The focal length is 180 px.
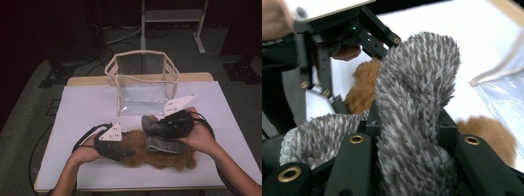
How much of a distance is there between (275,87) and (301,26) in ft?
0.99

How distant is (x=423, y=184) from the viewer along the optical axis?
0.208ft

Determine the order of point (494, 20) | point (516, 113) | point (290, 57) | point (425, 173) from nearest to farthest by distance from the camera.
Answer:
point (425, 173) → point (516, 113) → point (290, 57) → point (494, 20)

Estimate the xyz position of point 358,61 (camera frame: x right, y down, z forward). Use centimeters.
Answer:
(-7.4, -7.7, 37.3)

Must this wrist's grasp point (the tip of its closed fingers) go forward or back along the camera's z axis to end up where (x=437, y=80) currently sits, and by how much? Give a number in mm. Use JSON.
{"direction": "back", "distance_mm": 30}

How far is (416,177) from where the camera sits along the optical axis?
0.210 feet

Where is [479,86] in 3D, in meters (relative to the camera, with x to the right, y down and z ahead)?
(0.159, -0.022, 0.333)

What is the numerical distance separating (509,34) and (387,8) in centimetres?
32.2

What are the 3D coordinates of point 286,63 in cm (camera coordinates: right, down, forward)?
(-20.6, -6.7, 33.3)

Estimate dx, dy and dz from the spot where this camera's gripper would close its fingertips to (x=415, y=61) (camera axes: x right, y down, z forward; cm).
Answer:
(0.6, -2.4, -2.7)

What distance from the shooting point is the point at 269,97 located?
411 mm

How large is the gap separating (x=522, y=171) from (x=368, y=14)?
0.965ft

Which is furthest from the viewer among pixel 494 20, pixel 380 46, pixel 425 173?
pixel 494 20

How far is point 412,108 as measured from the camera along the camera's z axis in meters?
0.08

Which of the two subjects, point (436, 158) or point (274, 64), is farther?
point (274, 64)

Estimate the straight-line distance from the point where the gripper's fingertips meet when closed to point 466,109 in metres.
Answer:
0.23

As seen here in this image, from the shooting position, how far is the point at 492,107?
30.7 centimetres

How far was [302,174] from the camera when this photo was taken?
0.06 meters

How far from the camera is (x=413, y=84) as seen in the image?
83mm

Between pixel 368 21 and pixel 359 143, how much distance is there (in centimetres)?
19.5

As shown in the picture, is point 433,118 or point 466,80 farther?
point 466,80

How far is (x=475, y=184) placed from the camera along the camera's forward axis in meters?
0.06

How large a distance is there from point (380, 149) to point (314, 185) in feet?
0.09

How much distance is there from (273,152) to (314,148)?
320 millimetres

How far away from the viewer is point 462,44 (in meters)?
0.40

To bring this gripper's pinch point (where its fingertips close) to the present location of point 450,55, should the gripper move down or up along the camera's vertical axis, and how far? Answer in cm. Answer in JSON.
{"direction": "up", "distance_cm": 2.7}
